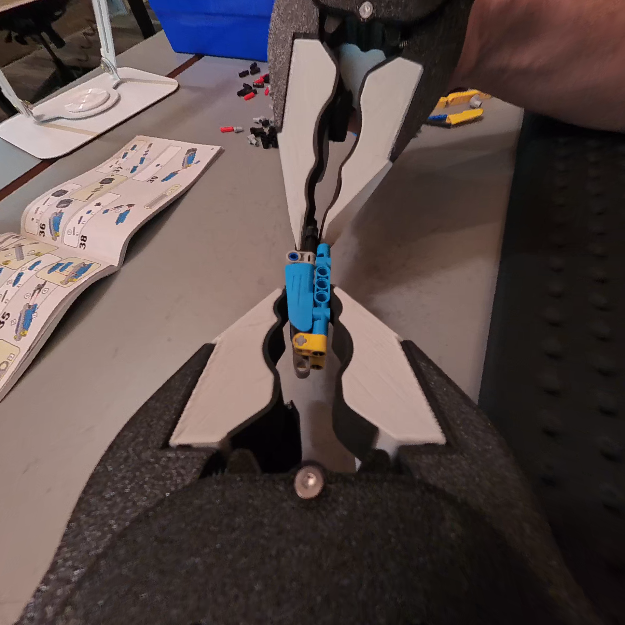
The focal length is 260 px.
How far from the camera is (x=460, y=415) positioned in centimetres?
6.9

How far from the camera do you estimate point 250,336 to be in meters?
0.096

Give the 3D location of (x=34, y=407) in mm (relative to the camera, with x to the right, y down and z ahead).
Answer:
(-186, 63, 176)

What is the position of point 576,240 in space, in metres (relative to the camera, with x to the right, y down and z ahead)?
(0.183, -0.050, 0.182)

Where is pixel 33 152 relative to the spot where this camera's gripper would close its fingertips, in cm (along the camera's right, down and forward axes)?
(-35.4, -18.8, 18.0)

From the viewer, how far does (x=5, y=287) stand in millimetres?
209

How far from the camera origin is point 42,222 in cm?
24.9

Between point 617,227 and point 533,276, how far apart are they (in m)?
0.078

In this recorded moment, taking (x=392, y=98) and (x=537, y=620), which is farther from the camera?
(x=392, y=98)

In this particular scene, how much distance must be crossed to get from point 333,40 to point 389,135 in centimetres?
5.4

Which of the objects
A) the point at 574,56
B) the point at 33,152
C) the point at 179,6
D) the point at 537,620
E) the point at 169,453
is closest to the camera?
the point at 537,620

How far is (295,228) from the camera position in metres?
0.158

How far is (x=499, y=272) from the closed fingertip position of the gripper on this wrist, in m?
0.145

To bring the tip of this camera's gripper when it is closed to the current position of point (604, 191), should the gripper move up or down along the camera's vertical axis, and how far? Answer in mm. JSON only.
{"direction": "up", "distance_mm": 79}

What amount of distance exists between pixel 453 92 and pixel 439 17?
285mm

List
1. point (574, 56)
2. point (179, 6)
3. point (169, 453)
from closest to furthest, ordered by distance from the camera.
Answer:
point (169, 453) < point (574, 56) < point (179, 6)

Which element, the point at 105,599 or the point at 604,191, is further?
the point at 604,191

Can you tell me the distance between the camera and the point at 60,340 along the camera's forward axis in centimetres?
19.9

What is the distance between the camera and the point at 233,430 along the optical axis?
0.212 ft

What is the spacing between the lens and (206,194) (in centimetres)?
27.1

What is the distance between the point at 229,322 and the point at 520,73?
0.295 meters

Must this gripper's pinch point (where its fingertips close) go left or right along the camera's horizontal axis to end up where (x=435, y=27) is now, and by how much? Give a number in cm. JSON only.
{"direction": "right", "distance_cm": 5.5}

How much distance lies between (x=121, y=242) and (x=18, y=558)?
21.1 cm

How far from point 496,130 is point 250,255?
299mm

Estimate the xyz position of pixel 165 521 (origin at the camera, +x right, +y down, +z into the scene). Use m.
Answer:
(-0.026, 0.037, 0.046)

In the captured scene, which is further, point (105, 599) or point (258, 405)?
point (258, 405)

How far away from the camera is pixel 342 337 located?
10.5 cm
